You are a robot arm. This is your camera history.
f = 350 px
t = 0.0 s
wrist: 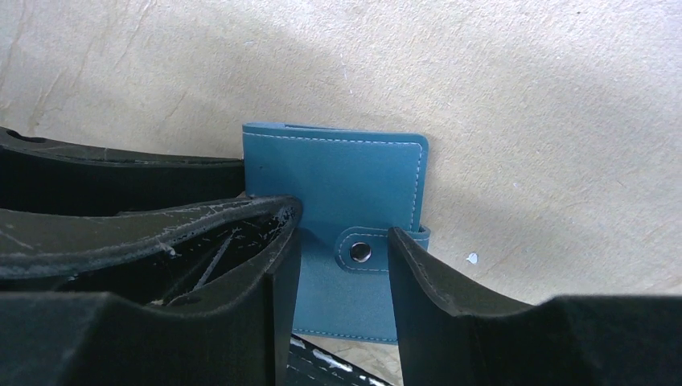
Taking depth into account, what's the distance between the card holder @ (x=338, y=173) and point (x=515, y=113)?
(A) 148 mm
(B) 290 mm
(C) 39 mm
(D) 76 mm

D

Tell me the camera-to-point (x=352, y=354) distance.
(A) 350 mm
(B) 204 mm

B

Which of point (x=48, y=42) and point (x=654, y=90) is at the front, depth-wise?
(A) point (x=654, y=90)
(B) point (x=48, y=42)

A

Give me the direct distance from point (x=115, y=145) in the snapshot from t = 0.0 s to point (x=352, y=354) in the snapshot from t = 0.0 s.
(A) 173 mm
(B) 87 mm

A

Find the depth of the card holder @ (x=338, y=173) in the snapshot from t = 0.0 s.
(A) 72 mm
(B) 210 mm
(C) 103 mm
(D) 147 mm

D

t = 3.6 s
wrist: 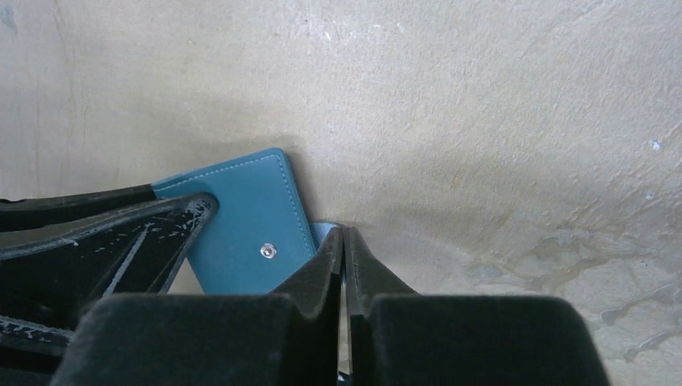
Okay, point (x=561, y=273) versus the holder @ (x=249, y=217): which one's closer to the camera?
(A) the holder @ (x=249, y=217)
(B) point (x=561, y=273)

B

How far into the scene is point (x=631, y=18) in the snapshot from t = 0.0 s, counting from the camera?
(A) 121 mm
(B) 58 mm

A

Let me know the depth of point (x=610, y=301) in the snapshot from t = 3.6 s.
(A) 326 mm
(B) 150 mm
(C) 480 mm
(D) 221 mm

B

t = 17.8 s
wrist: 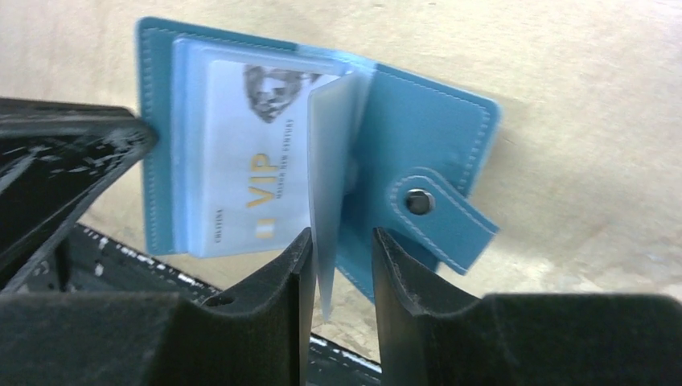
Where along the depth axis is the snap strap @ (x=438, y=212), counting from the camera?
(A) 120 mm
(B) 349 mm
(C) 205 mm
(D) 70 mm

A

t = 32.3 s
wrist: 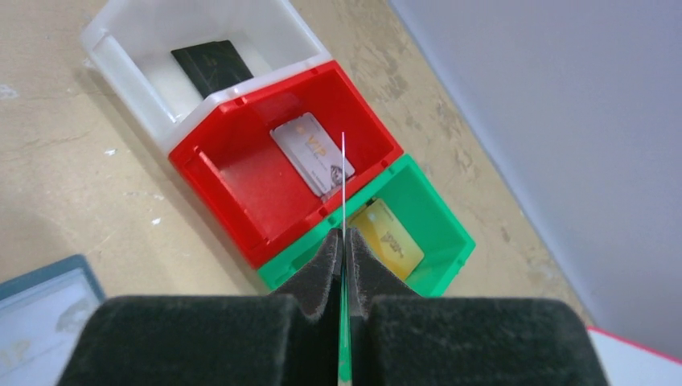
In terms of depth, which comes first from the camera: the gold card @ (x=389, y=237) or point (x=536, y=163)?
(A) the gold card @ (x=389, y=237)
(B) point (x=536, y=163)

A

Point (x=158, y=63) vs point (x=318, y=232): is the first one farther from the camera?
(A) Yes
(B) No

A

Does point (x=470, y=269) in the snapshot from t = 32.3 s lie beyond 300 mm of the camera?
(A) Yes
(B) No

A

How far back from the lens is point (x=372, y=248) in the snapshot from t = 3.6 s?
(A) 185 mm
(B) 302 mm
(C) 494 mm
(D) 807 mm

A

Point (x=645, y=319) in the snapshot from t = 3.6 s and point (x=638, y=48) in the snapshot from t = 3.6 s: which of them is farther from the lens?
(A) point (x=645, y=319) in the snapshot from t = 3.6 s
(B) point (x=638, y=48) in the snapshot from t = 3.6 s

A

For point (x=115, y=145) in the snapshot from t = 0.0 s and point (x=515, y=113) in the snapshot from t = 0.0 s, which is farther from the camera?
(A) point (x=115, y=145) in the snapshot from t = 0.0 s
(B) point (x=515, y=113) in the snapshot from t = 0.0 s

A

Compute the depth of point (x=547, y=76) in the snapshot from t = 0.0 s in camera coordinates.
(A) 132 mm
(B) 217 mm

A

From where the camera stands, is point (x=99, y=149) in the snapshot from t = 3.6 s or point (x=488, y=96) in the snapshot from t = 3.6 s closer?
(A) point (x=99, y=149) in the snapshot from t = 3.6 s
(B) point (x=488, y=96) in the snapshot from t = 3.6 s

B

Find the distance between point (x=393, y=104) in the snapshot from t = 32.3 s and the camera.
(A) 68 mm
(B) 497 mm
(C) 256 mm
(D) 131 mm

B

